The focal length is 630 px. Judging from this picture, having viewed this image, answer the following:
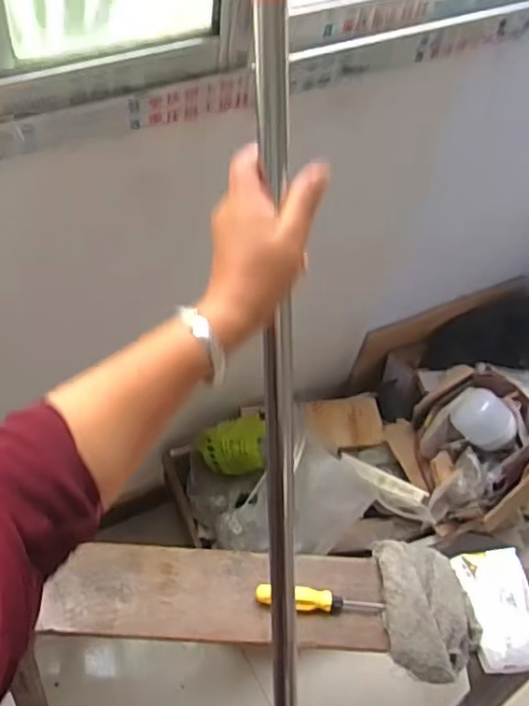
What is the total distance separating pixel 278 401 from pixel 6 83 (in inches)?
18.13

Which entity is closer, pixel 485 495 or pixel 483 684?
pixel 483 684

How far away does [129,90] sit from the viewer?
0.71 m

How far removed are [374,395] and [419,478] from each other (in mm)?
191

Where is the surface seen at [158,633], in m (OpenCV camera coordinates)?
(-0.147, 0.390, 0.838)

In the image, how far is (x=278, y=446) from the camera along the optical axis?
1.549 ft

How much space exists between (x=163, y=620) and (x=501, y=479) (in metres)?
0.67

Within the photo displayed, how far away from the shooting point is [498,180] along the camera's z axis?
1.31 meters

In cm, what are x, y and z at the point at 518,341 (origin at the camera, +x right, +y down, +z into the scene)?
(52.7, -1.7, 142.1)

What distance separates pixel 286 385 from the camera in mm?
458

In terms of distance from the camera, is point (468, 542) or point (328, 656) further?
point (468, 542)

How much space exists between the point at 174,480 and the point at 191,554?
1.208 feet

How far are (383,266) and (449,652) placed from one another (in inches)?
26.58

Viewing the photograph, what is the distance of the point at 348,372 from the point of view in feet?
4.55

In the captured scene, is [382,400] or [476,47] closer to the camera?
[476,47]

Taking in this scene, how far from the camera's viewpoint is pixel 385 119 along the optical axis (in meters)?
0.97

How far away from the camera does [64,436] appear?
1.125ft

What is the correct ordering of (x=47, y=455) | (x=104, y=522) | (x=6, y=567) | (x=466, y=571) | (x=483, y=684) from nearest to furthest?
(x=6, y=567)
(x=47, y=455)
(x=466, y=571)
(x=483, y=684)
(x=104, y=522)

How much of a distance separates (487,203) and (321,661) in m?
0.96

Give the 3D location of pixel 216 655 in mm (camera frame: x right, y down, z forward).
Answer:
(-104, 662, 1333)

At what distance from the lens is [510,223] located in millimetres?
1341

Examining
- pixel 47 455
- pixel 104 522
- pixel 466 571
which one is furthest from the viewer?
pixel 104 522

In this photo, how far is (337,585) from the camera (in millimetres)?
916
